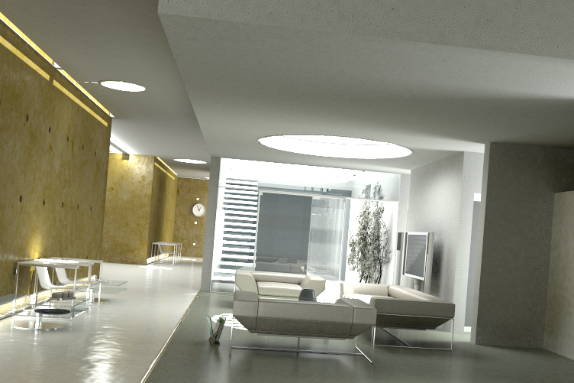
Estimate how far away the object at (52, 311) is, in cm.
758.9
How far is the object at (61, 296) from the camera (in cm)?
794.6
